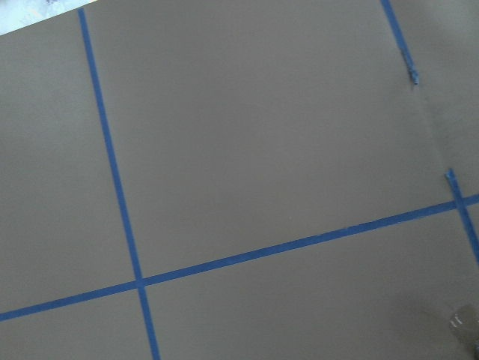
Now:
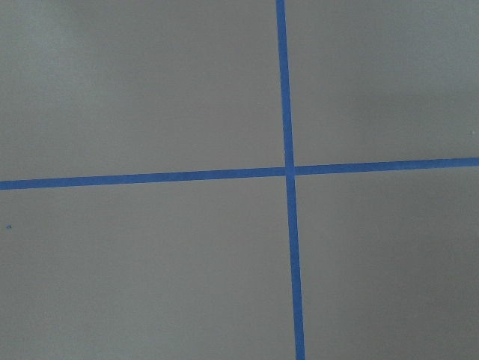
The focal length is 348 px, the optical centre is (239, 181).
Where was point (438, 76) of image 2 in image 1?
[251, 173]
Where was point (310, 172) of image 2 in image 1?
[157, 280]
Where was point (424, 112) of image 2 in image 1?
[244, 208]
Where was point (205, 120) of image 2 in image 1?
[66, 252]
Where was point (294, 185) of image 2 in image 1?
[145, 295]
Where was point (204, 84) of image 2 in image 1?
[61, 221]
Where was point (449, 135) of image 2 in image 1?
[270, 224]
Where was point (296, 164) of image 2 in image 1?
[144, 276]
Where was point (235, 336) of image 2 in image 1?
out of view
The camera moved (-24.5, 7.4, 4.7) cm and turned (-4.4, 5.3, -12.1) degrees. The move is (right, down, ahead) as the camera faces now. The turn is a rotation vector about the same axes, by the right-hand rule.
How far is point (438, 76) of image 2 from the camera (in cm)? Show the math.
Match in image 1: (251, 173)
Lens distortion: small
Corrected for the turn = (251, 173) rotated by (4.4, -5.3, 12.1) degrees = (223, 146)
Parallax in x = 223 - 438 = -215 px
Pixels from centre = 223 - 239 = -16 px
Depth = (focal length * move right - pixels from centre * move ahead) / parallax = (348 * (-24.5) - (-16) * 4.7) / (-215) = (-8526 - (-75.2)) / (-215) = -8450.8 / (-215) = 39.3 cm
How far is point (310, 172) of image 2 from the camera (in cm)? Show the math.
Match in image 1: (157, 280)
Lens distortion: small
Corrected for the turn = (157, 280) rotated by (4.4, -5.3, 12.1) degrees = (107, 231)
Parallax in x = 107 - 310 = -203 px
Pixels from centre = 107 - 239 = -132 px
Depth = (focal length * move right - pixels from centre * move ahead) / parallax = (348 * (-24.5) - (-132) * 4.7) / (-203) = (-8526 - (-620.4)) / (-203) = -7905.6 / (-203) = 38.9 cm
